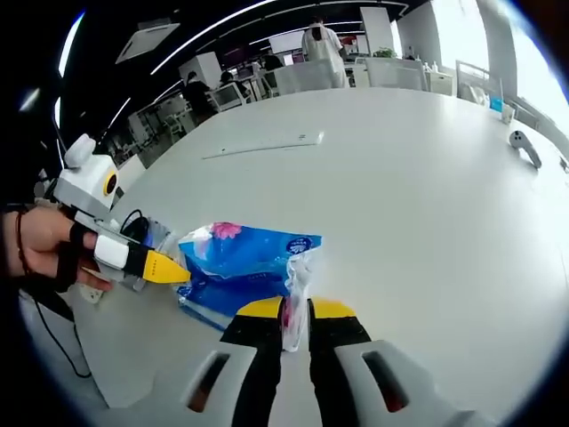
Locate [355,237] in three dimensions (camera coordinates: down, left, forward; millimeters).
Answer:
(20, -59, 170)

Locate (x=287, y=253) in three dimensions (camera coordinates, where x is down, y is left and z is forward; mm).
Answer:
(31, 5, 160)

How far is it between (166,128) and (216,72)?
6.983 ft

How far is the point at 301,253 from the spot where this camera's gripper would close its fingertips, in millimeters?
35

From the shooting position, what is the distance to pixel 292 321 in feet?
0.406

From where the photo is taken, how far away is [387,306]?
4.71 inches

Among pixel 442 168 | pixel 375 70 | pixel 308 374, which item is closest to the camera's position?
pixel 308 374

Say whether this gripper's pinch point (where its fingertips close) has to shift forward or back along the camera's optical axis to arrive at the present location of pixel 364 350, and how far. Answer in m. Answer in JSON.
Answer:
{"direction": "back", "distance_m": 0.075}

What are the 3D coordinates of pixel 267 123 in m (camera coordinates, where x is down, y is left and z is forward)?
(-0.267, 0.073, 0.484)

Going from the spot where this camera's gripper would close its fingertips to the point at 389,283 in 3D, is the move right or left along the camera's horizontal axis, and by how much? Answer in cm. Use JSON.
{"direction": "right", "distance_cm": 6.8}

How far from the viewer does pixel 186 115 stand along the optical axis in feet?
10.461

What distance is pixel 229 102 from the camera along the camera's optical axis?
7.791ft

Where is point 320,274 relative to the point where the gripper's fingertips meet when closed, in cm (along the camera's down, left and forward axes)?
(-0.6, -1.2, 2.7)

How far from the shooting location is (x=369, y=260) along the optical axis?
0.151 metres

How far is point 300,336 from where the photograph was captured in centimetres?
12.1

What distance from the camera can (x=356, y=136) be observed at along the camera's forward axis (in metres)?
0.309

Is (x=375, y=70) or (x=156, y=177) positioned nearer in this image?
(x=156, y=177)

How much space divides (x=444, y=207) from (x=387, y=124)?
0.813 feet

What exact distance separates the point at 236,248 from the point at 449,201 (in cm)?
24.8

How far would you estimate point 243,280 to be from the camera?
146 mm

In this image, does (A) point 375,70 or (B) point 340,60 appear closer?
(A) point 375,70

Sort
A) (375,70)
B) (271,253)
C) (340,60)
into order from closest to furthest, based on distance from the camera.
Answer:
(271,253) → (375,70) → (340,60)

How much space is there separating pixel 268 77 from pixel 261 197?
268.3 cm

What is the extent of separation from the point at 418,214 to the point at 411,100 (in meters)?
0.547

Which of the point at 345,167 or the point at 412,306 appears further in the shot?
the point at 345,167

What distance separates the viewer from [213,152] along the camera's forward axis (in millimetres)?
434

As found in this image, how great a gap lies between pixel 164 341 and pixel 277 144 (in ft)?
1.217
